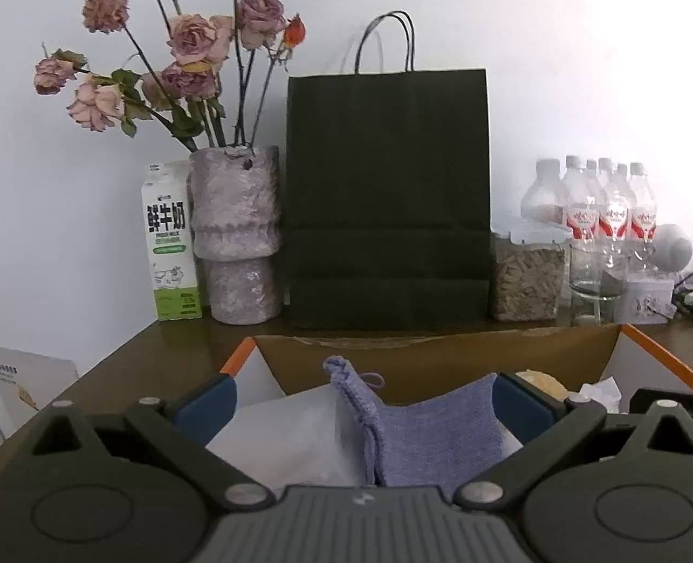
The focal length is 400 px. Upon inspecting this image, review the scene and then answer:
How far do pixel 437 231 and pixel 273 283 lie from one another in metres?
0.237

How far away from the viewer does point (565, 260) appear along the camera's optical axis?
480mm

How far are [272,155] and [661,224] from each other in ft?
2.140

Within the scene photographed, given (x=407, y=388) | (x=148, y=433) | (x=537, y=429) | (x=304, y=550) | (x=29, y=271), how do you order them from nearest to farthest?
1. (x=304, y=550)
2. (x=148, y=433)
3. (x=537, y=429)
4. (x=407, y=388)
5. (x=29, y=271)

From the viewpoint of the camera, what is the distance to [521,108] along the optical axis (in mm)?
528

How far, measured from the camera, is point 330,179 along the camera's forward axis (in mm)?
485

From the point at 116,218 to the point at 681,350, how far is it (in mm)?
910

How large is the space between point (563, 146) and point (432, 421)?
1.649 feet

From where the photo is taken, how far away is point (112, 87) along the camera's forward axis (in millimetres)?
392

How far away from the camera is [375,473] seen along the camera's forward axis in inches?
7.23

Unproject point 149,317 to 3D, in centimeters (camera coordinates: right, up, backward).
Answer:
(-37.3, -6.9, -69.4)

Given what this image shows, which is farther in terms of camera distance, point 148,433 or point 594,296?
point 594,296

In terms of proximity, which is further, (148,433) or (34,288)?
(34,288)

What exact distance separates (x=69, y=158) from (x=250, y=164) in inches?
18.26

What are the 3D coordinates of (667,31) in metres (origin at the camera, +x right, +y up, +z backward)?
(0.570, 0.451, -0.437)

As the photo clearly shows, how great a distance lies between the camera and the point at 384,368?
0.322 metres

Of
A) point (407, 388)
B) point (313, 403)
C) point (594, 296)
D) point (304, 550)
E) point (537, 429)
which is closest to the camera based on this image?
point (304, 550)

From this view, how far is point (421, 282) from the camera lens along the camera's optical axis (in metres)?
0.498

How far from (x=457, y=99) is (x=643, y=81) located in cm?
38.8

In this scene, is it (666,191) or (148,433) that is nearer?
(148,433)

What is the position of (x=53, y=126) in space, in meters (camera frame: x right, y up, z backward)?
(-0.603, 0.311, -0.616)

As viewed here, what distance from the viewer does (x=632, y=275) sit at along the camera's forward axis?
0.467 m

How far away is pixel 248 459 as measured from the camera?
0.588 ft
